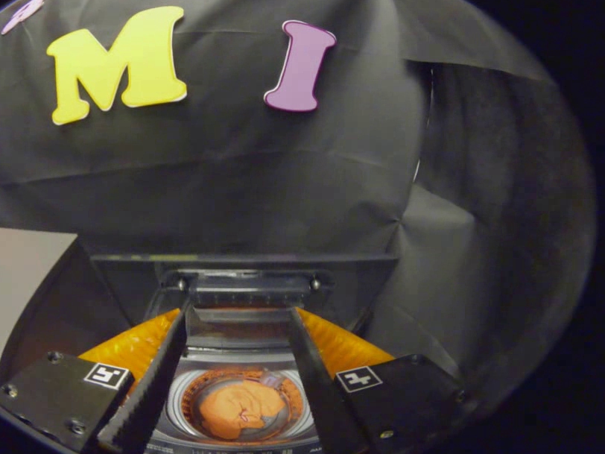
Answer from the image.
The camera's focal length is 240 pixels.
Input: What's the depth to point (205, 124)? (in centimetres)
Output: 49.4 cm
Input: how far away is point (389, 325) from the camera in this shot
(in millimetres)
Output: 687 mm
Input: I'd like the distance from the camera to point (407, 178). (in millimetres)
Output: 599 mm
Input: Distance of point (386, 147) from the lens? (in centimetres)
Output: 57.9 cm
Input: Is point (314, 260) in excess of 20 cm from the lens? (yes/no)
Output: Yes
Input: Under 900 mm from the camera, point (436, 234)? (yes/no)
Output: Yes
